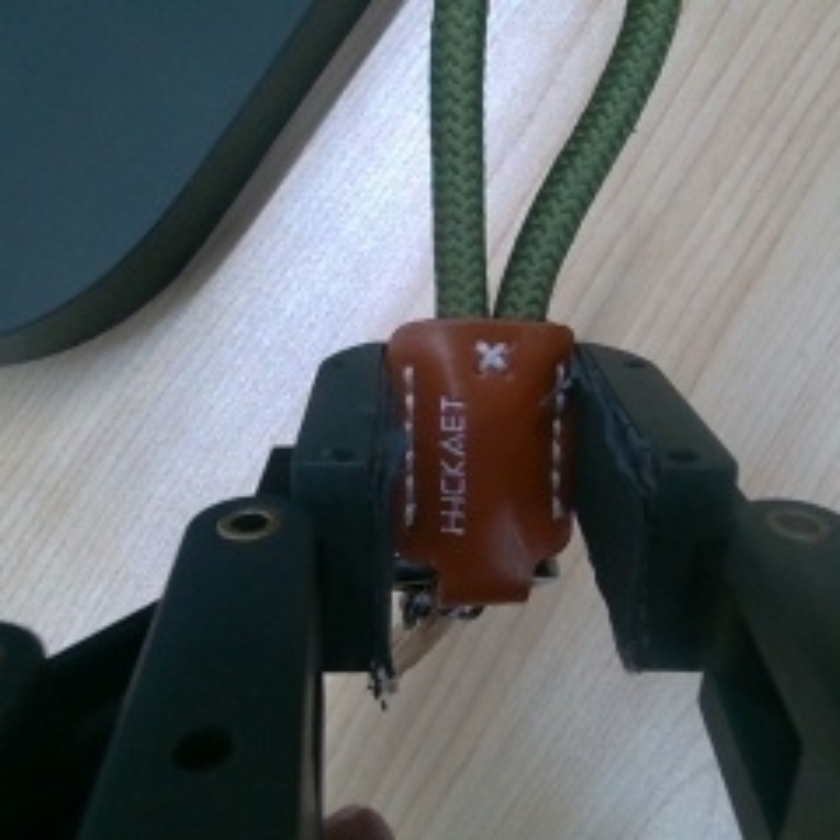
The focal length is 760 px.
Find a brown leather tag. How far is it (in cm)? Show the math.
Pixel: (484, 463)
Edge pixels: (479, 320), (479, 603)
Size in pixels = 603 - 320 = 283 px
Actual size ≈ 3.6 cm
Depth = focal length × actual size / size in pixels = 760 × 3.6 / 283 = 9.7 cm
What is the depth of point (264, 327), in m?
0.201
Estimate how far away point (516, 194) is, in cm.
20.4
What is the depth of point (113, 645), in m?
0.072
